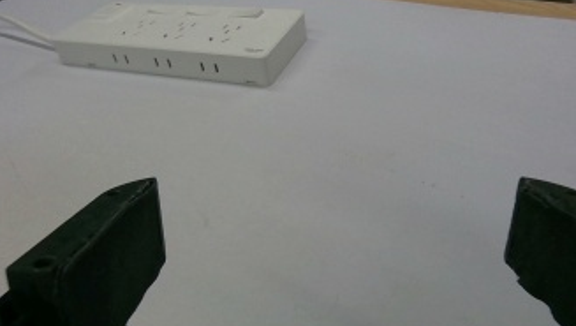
In the comparison between point [369, 134] and point [71, 256], the closer to the camera is point [71, 256].
The camera sees point [393, 69] at a depth of 11.3 in.
Measured from the camera, point [432, 87] is 10.4 in away.
Point [268, 30] sits 11.9 in from the camera.
Depth-wise, of point [177, 131] and point [501, 170], the nearer is point [501, 170].
Going straight from point [71, 256] to point [177, 131] covers 8.1 in.
